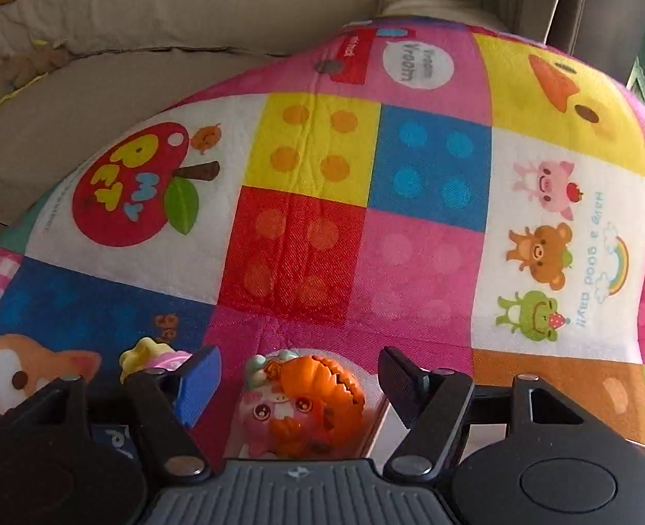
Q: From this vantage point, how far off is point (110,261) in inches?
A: 11.2 inches
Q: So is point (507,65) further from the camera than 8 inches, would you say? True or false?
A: True
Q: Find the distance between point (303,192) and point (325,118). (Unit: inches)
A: 2.7 inches
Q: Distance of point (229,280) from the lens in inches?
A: 11.3 inches
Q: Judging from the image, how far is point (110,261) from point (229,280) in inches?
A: 4.2 inches
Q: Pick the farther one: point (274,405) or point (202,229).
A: Point (202,229)
